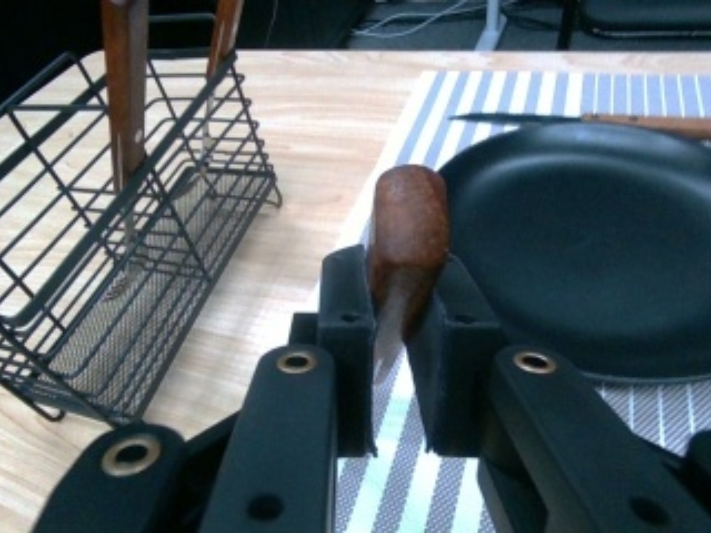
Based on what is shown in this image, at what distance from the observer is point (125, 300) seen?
1.107 ft

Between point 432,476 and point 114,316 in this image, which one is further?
point 114,316

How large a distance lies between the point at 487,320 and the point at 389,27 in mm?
2185

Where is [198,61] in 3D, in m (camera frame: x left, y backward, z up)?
(0.201, -0.609, 0.263)

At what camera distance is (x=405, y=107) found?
17.98 inches

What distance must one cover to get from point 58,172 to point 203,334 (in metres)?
0.293

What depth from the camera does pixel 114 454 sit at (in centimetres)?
5.5

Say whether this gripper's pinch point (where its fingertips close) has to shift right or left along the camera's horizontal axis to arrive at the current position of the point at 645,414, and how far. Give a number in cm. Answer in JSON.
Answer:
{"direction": "right", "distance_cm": 13.7}

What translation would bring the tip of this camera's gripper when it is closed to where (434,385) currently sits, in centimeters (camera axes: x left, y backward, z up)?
(-0.8, 3.1, -1.4)

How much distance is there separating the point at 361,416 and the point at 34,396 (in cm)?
26.2

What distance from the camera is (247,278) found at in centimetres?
33.9

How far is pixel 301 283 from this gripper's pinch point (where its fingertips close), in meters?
0.220

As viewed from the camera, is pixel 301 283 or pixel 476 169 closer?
pixel 301 283

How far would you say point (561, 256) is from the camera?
0.302 m

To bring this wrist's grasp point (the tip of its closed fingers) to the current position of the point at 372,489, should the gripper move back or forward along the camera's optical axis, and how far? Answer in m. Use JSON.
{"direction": "forward", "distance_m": 0.121}

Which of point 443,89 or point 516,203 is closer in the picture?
point 516,203

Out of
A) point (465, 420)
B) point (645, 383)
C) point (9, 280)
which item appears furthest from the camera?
point (9, 280)

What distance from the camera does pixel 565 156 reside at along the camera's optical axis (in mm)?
355

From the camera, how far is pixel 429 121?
436 mm

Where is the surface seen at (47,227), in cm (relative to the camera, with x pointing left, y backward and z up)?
(27.2, -41.5, 3.4)

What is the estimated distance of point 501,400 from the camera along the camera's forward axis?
0.070 meters

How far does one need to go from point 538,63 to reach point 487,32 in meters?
1.462

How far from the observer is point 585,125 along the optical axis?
0.356 m

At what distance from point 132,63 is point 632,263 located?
28.3cm

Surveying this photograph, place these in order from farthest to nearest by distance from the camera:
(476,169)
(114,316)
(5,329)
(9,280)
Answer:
(9,280) > (476,169) > (114,316) > (5,329)

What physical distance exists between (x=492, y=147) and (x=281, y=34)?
1.446 m

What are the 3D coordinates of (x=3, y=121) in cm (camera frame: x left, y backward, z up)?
(43.4, -57.6, 18.0)
